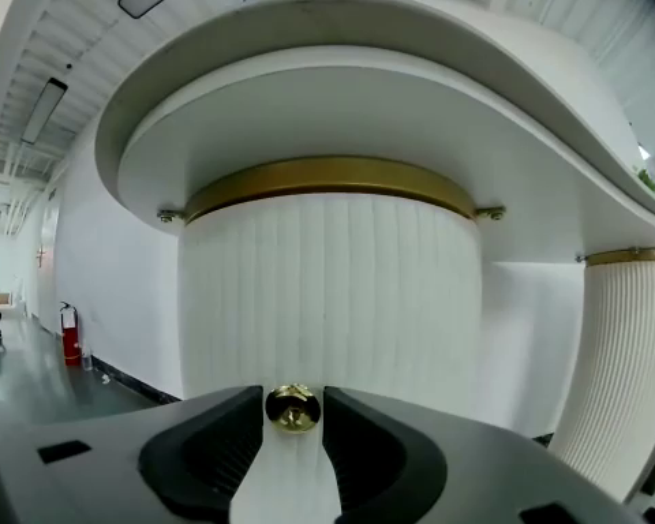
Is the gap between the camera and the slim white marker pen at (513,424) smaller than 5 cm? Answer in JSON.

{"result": null}

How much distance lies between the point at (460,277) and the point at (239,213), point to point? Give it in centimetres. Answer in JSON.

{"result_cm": 15}

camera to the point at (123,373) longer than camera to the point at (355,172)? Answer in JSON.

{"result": true}

